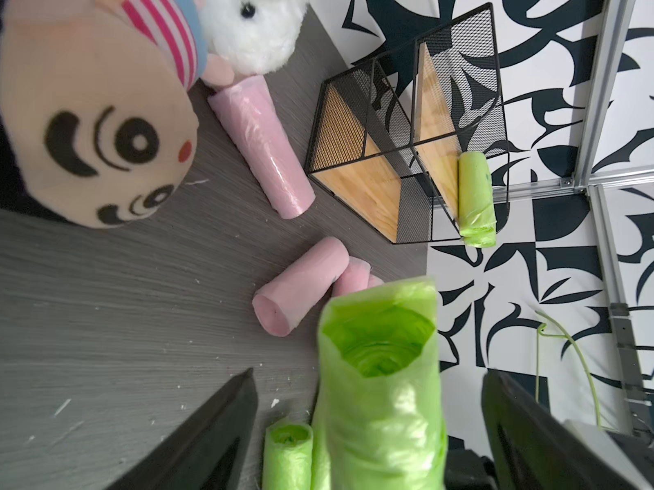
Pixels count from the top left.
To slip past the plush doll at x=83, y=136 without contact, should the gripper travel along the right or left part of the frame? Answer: right
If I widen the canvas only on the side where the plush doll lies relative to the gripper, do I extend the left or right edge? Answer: left
